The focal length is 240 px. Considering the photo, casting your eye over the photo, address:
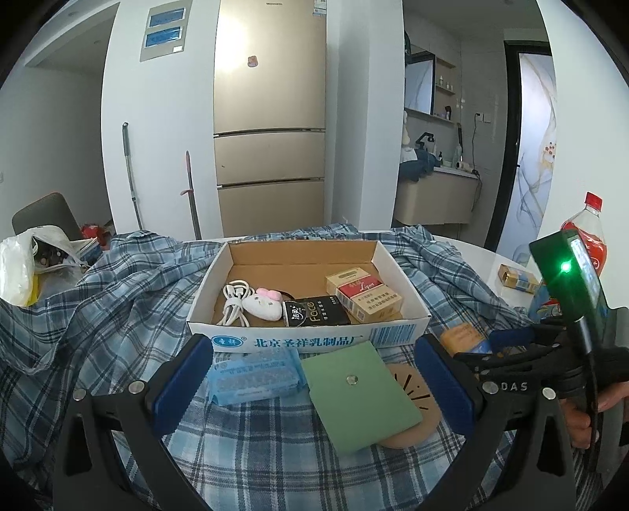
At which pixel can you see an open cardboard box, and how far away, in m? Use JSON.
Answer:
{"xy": [315, 340], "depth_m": 0.216}

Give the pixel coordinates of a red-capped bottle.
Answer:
(587, 232)

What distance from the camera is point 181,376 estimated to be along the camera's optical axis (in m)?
0.07

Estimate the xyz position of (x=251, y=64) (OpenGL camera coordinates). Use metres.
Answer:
(-0.280, 0.894, -0.771)

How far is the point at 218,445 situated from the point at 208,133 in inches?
63.95

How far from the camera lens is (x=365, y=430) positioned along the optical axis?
138 millimetres

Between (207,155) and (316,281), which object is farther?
(207,155)

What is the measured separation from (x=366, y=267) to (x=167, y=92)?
1656 millimetres

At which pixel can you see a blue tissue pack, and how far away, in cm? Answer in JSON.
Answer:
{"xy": [254, 375], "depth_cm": 17.2}

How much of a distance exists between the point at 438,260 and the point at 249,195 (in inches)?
37.91

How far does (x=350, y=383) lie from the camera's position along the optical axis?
6.97 inches

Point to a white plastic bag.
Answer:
(18, 267)

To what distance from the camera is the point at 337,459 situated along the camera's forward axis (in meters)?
0.14

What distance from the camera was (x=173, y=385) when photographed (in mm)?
65

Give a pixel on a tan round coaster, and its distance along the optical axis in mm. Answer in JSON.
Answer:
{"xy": [429, 417], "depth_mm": 148}

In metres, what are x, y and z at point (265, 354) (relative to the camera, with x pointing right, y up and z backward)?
(-0.042, -0.077, -0.195)

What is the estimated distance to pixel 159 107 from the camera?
1072 mm

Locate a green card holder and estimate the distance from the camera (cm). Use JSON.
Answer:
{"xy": [362, 393], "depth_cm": 16.7}

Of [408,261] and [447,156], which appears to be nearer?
[408,261]

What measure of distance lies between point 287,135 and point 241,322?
99.3 centimetres

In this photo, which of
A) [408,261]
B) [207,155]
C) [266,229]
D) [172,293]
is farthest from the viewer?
[207,155]

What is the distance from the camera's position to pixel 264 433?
15.0cm

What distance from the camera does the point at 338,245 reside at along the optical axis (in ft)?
1.23
